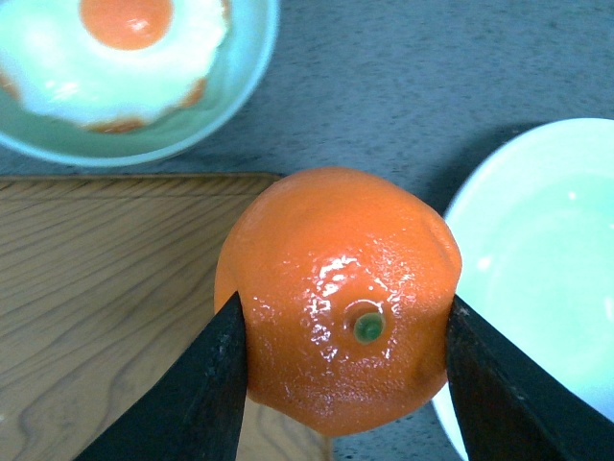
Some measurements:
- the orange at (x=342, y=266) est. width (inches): 2.4
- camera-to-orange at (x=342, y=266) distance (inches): 3.5
